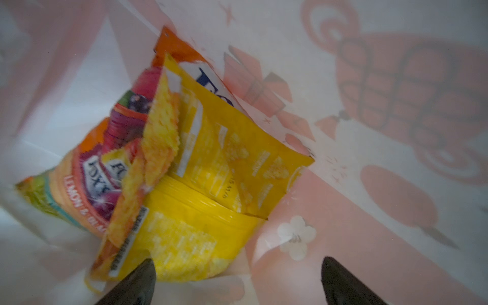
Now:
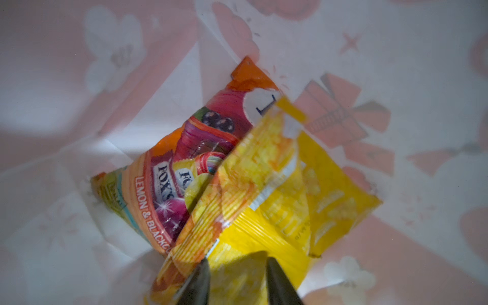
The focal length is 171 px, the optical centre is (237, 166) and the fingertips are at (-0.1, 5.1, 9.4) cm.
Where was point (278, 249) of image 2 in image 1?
[211, 211]
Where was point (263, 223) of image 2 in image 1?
[192, 187]
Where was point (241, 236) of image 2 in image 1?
[171, 203]
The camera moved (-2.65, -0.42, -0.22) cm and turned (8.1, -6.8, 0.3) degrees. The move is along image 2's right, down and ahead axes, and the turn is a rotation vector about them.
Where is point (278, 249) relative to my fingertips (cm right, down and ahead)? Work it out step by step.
In image 1: (211, 211)
Lens distortion: small
Corrected for the turn = (211, 211) rotated by (-8.1, 6.8, -0.3) degrees = (231, 237)
Disparity in x = 231 - 278 = -47 px
Pixels from centre = 231 - 237 = -6 px
Depth = (focal length * move right - pixels from centre * move ahead) / disparity = (171 * (-2.65) - (-6) * (-0.22)) / (-47) = (-453.15 - 1.32) / (-47) = -454.47 / (-47) = 9.7 cm
Right of the camera ~ 2.3 cm
Down from the camera ~ 4.4 cm
Offset = (right, down, depth) - fingertips = (2.3, 4.4, 9.7) - (-0.1, 5.1, 9.4) = (2.4, -0.7, 0.3) cm
Between the fingers? maybe
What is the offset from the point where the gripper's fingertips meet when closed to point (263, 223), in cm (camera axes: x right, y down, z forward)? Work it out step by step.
In image 1: (192, 187)
Lens distortion: small
Corrected for the turn = (192, 187) rotated by (-8.1, 6.8, -0.3) degrees = (212, 212)
Disparity in x = 212 - 263 = -51 px
Pixels from centre = 212 - 237 = -25 px
Depth = (focal length * move right - pixels from centre * move ahead) / disparity = (171 * (-2.65) - (-25) * (-0.22)) / (-51) = (-453.15 - 5.5) / (-51) = -458.65 / (-51) = 9.0 cm
Right of the camera ~ 1.4 cm
Down from the camera ~ 2.8 cm
Offset = (right, down, depth) - fingertips = (1.4, 2.8, 9.0) - (-0.1, 5.1, 9.4) = (1.5, -2.3, -0.4) cm
Between the fingers? no
